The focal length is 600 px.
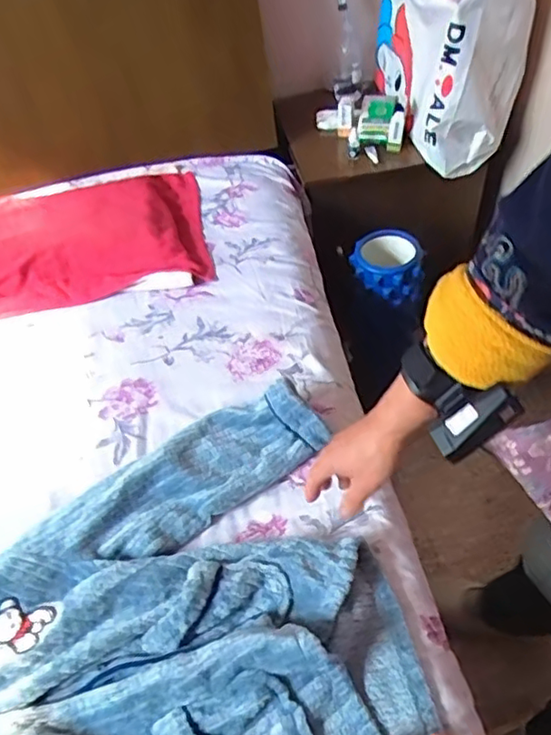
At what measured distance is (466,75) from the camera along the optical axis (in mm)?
1032

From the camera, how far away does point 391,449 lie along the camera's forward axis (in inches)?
20.57

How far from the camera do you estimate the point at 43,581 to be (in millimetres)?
669

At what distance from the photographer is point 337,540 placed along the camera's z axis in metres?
0.691

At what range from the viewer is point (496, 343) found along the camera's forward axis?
0.446 meters

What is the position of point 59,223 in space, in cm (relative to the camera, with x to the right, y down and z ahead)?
(-37.2, -24.7, 103.5)

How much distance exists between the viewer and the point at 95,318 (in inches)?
37.86

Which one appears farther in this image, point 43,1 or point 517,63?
point 517,63

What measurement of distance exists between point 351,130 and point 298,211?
21.2 centimetres

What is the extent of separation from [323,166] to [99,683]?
967 mm

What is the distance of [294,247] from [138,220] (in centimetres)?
27.3

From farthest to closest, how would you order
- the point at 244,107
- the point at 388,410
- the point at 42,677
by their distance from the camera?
the point at 244,107 → the point at 42,677 → the point at 388,410

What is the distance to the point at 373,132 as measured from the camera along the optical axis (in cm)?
120.8

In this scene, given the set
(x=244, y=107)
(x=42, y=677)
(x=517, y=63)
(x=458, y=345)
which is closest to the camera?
(x=458, y=345)

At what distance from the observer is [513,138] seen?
117.5cm

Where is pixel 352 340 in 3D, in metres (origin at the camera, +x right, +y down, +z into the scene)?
(0.174, -0.061, 1.396)

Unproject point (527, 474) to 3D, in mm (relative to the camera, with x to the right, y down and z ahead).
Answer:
(265, 113, 641)

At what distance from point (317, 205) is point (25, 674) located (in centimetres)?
95.6

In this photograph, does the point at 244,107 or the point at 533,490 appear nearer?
the point at 533,490

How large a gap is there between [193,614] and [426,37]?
99.3cm

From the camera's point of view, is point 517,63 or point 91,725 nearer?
point 91,725

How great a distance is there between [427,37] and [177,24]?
483 millimetres

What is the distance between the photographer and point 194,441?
77.7 cm
